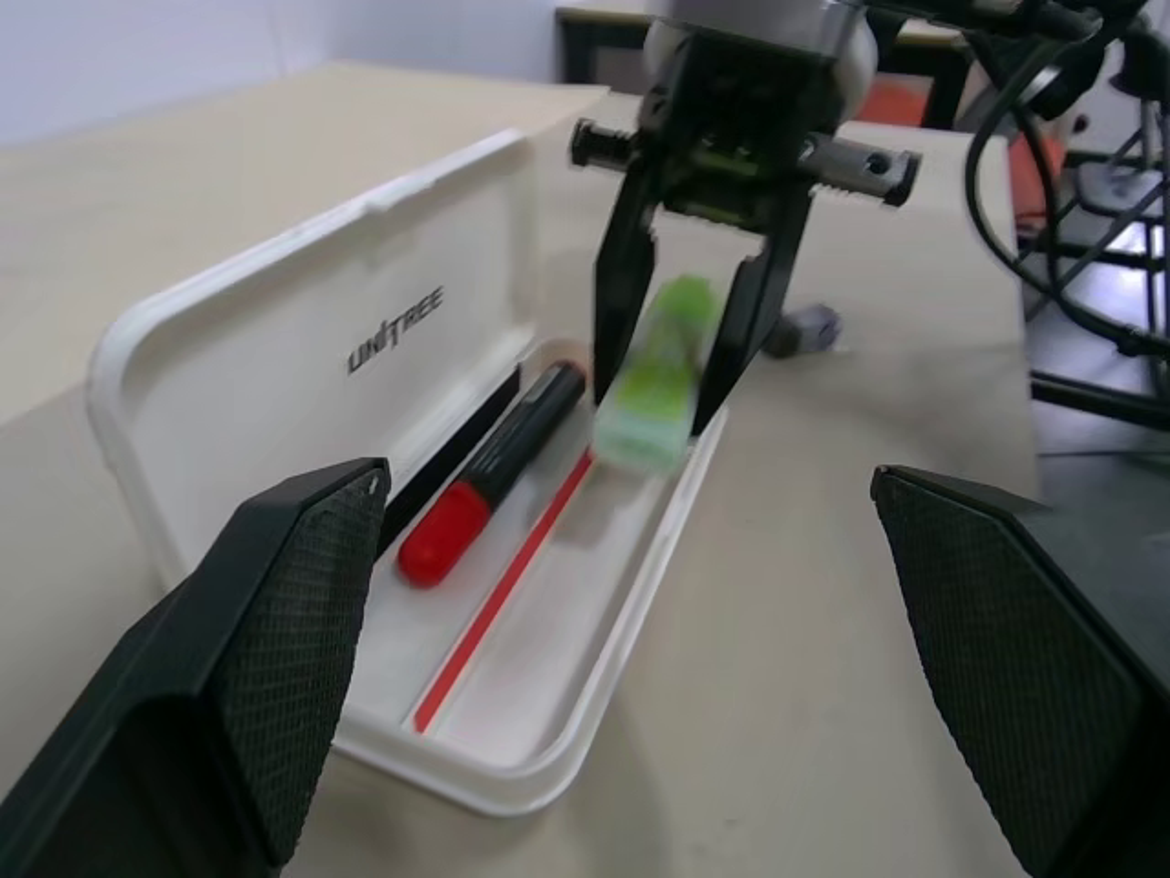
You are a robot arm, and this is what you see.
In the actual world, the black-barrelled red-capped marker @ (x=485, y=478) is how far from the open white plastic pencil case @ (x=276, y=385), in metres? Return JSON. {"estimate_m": 0.078}
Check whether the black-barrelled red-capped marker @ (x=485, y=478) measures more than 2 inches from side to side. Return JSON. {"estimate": false}
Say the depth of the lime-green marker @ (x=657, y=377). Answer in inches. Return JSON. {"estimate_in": 8.9}
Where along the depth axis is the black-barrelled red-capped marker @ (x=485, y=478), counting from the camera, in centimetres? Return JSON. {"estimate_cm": 24.0}
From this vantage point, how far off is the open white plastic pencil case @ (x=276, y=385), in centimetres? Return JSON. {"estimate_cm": 18.2}
